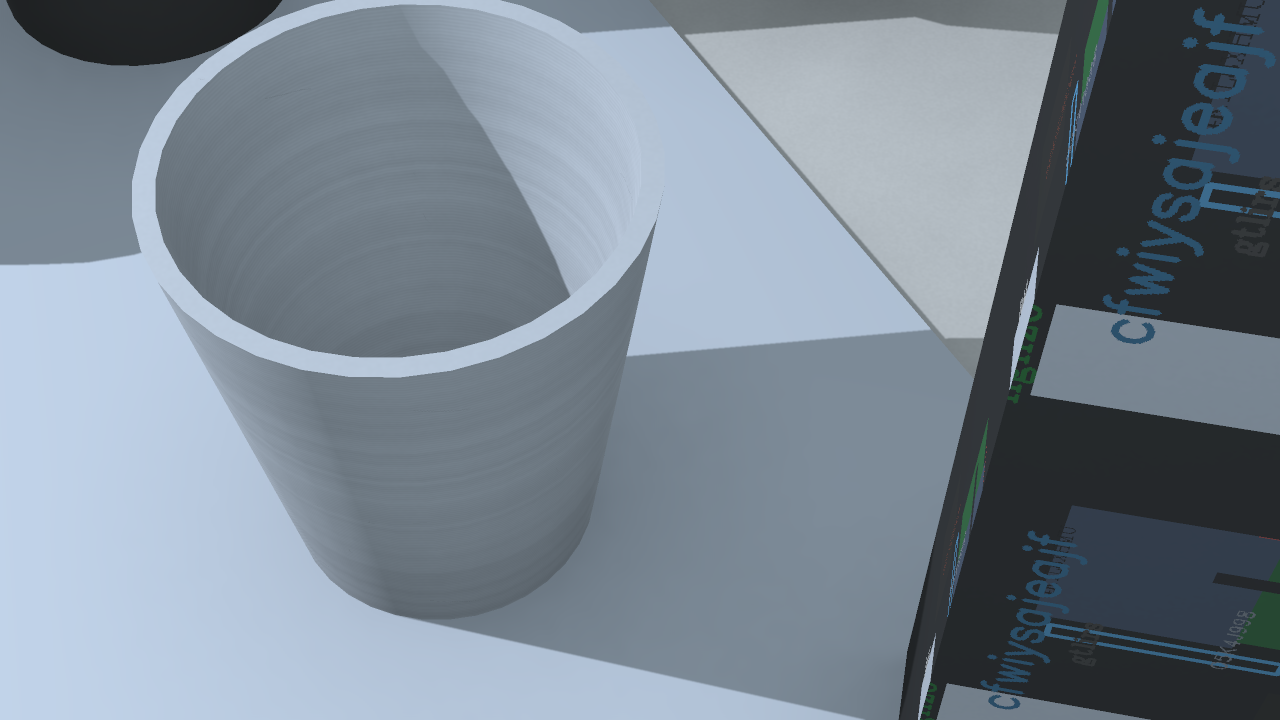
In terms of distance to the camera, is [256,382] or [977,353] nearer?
[256,382]

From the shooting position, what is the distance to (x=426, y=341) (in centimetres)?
30.3

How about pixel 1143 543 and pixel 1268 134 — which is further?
pixel 1143 543

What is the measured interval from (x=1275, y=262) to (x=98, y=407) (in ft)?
0.702

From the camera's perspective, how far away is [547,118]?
264 millimetres

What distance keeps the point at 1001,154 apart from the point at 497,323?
11.0 cm

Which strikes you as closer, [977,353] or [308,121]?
[308,121]

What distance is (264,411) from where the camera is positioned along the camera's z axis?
0.771 feet

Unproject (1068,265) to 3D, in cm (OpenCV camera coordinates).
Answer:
(3.7, -0.8, 15.6)

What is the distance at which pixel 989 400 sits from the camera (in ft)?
0.637

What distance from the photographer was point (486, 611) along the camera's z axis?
0.284 metres

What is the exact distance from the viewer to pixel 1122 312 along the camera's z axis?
0.159m

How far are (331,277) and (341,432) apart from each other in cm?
5.9

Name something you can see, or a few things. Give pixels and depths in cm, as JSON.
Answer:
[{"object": "cup", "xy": [406, 249], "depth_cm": 28.9}]

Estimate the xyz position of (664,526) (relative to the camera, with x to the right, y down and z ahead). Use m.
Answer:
(0.004, 0.027, 0.294)

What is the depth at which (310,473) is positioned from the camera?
0.807ft

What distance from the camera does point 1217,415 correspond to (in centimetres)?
16.8

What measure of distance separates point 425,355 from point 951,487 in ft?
0.229
